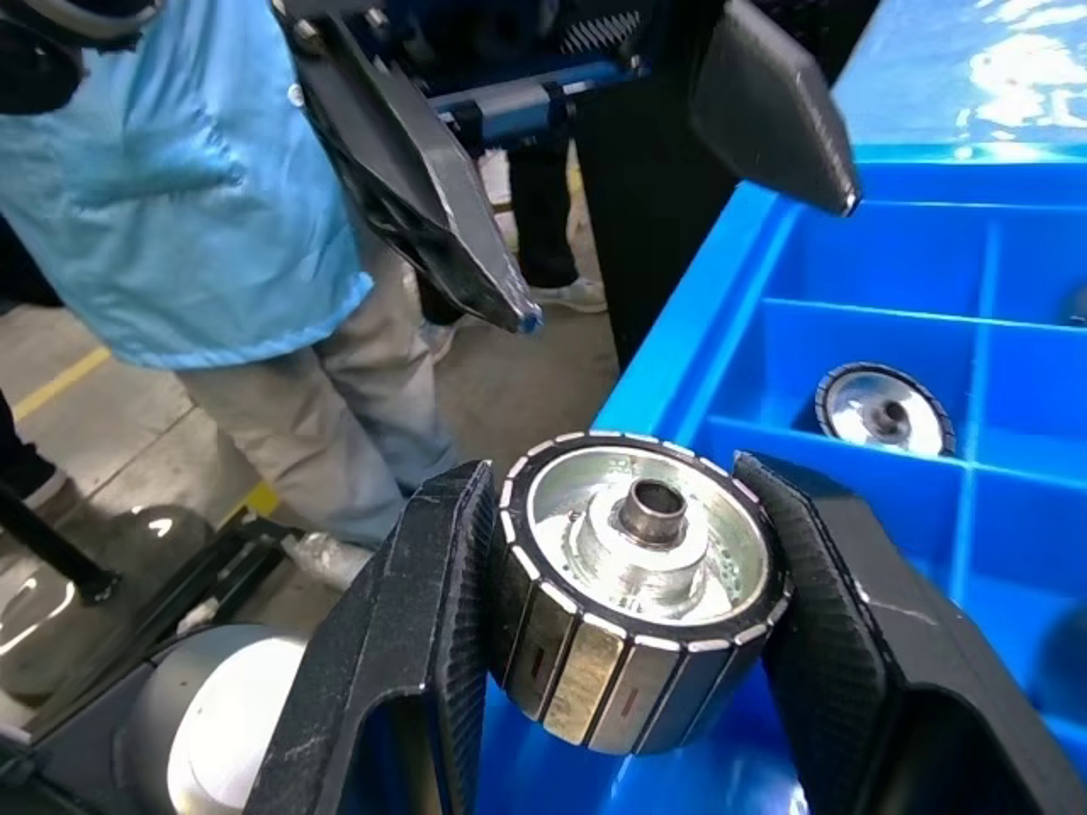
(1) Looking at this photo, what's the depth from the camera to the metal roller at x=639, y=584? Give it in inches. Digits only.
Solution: 2.9
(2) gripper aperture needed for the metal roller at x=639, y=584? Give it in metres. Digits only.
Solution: 0.032
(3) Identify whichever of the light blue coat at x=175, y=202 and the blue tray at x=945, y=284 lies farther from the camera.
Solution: light blue coat
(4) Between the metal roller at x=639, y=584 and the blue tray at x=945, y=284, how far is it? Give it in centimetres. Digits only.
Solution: 18.8
